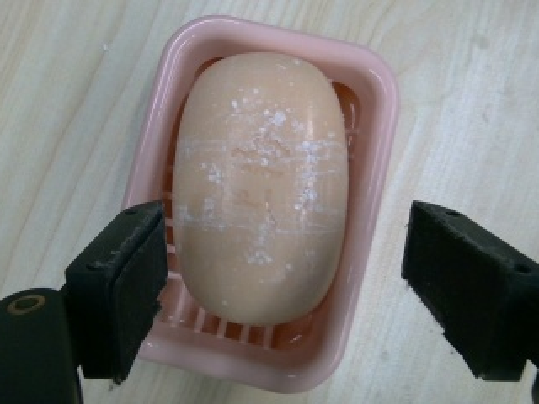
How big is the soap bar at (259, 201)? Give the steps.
Physical size ≈ 8.9 cm
Edge pixels: (252, 324), (268, 52)
Size in the image = sqrt((268 - 252)^2 + (324 - 52)^2) = 272 px
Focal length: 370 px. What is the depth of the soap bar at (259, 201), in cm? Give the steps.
Distance = focal length * physical size / size in the image = 370 * 8.9 / 272 = 12.1 cm
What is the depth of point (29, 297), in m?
0.067
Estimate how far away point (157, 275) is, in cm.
8.9
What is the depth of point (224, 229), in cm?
11.1
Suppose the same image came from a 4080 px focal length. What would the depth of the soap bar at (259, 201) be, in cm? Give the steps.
Distance = focal length * physical size / size in the image = 4080 * 8.9 / 272 = 133.5 cm
